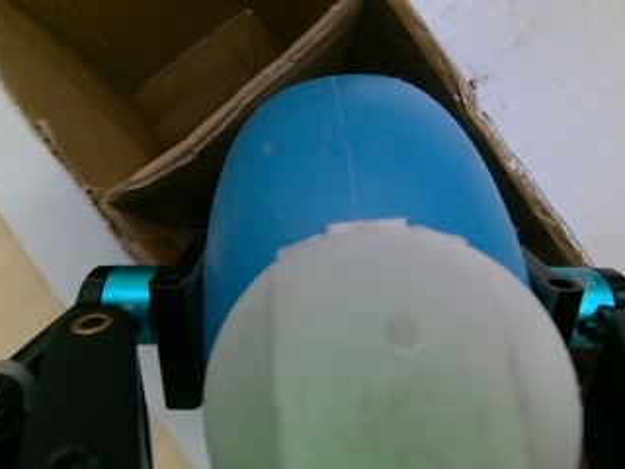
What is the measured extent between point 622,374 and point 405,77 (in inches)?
4.03

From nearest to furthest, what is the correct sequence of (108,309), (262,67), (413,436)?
(413,436)
(108,309)
(262,67)

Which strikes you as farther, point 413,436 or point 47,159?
point 47,159

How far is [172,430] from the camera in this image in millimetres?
278

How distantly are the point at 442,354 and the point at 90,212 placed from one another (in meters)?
0.28

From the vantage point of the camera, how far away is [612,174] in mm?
279

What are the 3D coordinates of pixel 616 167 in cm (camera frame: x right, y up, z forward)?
(20.0, 4.4, 27.9)

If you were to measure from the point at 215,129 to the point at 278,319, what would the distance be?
0.206 feet

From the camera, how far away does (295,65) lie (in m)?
0.10

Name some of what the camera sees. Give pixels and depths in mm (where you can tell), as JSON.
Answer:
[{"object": "white cap", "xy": [389, 356], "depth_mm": 56}, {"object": "blue bottle", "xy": [354, 184]}]

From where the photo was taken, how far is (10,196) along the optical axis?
28.0cm

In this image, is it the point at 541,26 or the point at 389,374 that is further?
the point at 541,26

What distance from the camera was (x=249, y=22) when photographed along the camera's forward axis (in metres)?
0.28

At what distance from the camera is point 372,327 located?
57 mm

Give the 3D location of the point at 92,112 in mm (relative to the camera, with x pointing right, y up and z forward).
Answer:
(-88, 49, 167)

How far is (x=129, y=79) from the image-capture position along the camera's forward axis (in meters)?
0.26

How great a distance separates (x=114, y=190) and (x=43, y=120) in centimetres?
3.1

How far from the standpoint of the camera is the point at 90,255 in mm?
280
